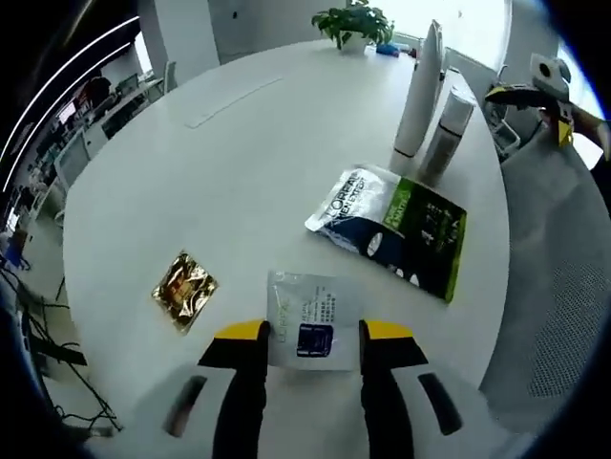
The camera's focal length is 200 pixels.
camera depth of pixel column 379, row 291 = 0.16 m
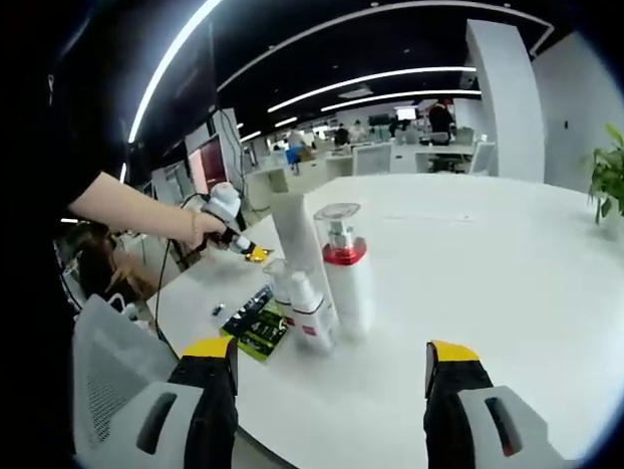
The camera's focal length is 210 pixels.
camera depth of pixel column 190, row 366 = 0.07 m
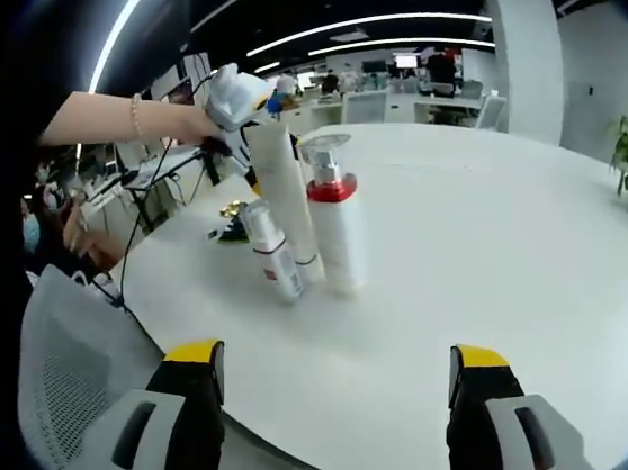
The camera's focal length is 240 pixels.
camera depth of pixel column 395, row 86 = 2.98 m
